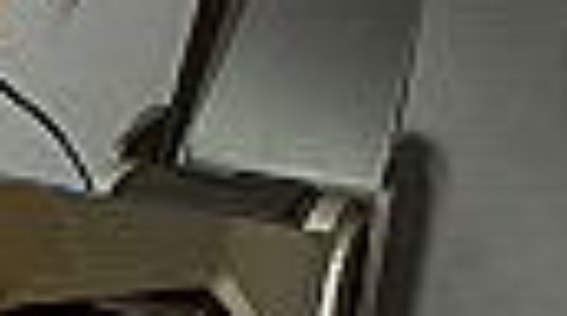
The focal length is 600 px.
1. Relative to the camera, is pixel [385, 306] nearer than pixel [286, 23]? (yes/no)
Yes.
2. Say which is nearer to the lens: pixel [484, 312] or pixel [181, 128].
Pixel [484, 312].
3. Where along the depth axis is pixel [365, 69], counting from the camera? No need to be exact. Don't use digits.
Forty-seven centimetres.
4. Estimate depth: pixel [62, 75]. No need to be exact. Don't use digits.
Fifty-four centimetres.
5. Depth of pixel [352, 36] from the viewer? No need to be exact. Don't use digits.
Forty-nine centimetres.
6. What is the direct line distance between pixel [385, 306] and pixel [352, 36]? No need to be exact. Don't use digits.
Twenty-two centimetres.
